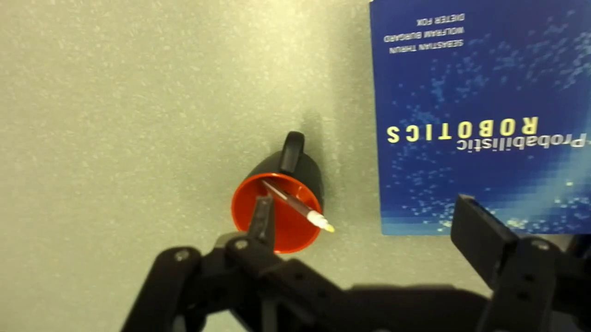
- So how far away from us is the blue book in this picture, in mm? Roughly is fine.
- Approx. 295 millimetres
